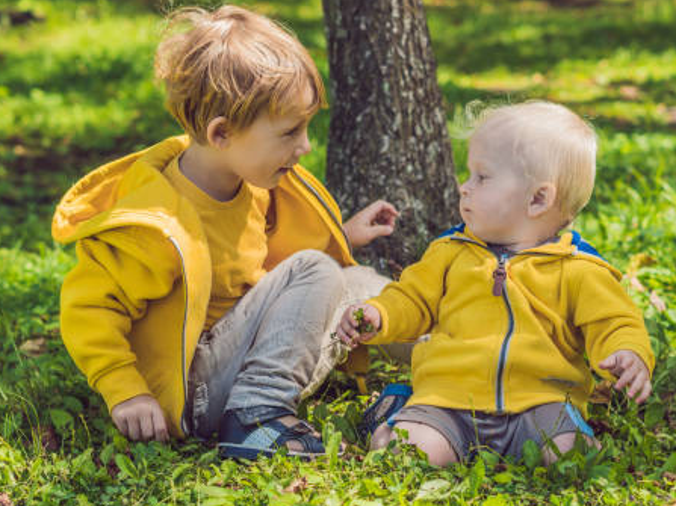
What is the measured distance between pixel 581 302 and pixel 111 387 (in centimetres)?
144

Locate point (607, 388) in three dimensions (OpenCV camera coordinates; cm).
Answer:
(92, 47, 291)

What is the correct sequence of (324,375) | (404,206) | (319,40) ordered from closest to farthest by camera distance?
(324,375) → (404,206) → (319,40)

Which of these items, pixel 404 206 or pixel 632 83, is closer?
pixel 404 206

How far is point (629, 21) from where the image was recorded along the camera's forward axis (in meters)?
10.5

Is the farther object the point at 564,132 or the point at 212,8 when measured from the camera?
the point at 212,8

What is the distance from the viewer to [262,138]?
8.85ft

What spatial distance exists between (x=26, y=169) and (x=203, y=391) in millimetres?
3670

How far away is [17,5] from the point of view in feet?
33.7

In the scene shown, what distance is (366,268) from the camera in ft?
10.7

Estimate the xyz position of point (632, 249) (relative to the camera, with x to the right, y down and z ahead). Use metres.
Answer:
(1.34, -0.01, 3.84)

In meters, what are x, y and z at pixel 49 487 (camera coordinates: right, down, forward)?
(-0.81, 0.66, 2.48)

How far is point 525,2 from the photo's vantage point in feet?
41.6

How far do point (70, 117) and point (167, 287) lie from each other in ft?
14.7

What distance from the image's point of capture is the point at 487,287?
261cm

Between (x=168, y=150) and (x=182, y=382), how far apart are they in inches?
31.4

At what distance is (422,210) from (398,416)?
138 cm

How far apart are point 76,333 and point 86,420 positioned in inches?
17.2

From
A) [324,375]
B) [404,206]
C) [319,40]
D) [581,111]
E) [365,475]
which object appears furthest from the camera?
[319,40]

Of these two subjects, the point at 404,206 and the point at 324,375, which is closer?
the point at 324,375

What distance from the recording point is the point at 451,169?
3834 mm

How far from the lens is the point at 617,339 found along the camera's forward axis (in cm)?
241

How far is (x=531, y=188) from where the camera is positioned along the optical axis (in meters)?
2.53
